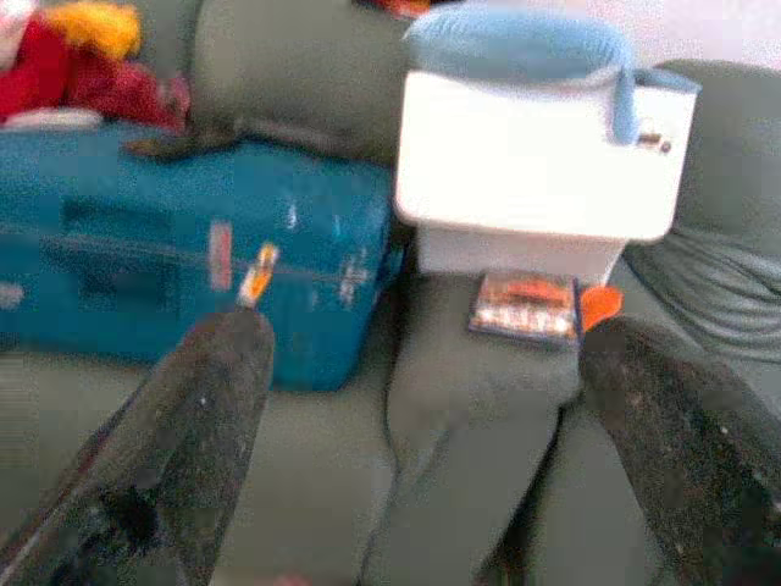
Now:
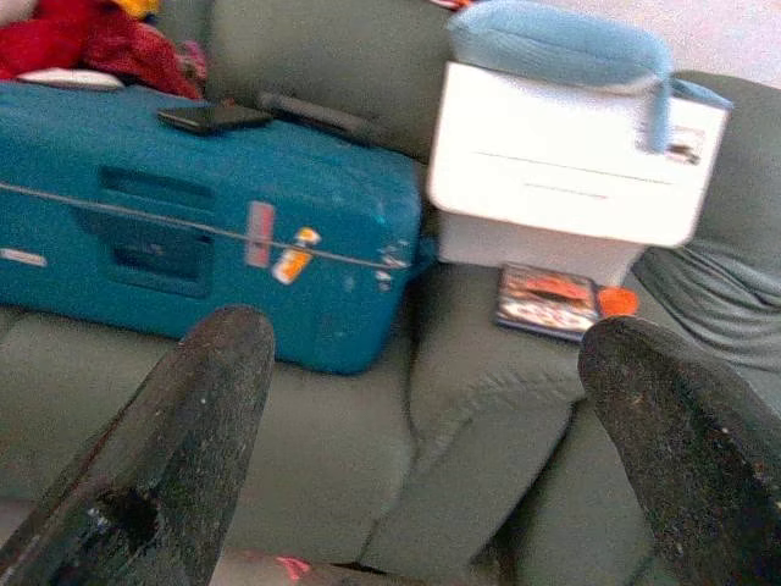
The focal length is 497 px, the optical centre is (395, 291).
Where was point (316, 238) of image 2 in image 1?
[276, 256]
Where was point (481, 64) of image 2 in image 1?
[436, 70]
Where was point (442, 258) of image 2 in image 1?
[421, 267]
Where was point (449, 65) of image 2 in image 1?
[407, 74]
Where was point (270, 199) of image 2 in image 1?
[227, 222]
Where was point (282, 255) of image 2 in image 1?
[244, 276]
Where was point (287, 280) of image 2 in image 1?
[253, 299]
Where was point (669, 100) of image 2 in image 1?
[633, 90]
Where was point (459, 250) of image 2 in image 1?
[438, 258]
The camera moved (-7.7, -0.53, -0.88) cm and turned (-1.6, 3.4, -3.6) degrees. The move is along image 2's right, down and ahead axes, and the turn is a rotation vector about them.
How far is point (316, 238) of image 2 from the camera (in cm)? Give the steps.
Same point in image 1: (276, 256)
Lens distortion: small
Corrected for the turn = (276, 256) rotated by (1.6, -3.4, 3.6) degrees = (247, 233)
Shift in x = 247 − 316 = -69 px
Pixels from centre = 247 − 395 = -148 px
Depth = (focal length × move right − pixels from centre × move ahead) / shift = (497 × (-7.7) − (-148) × (-0.88)) / (-69) = (-3826.9 − 130.24) / (-69) = -3957.14 / (-69) = 57.3 cm
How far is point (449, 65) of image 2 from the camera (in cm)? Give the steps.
Same point in image 1: (407, 74)
Lens distortion: small
Corrected for the turn = (407, 74) rotated by (1.6, -3.4, 3.6) degrees = (392, 58)
Shift in x = 392 − 449 = -57 px
Pixels from centre = 392 − 395 = -3 px
Depth = (focal length × move right − pixels from centre × move ahead) / shift = (497 × (-7.7) − (-3) × (-0.88)) / (-57) = (-3826.9 − 2.64) / (-57) = -3829.54 / (-57) = 67.2 cm
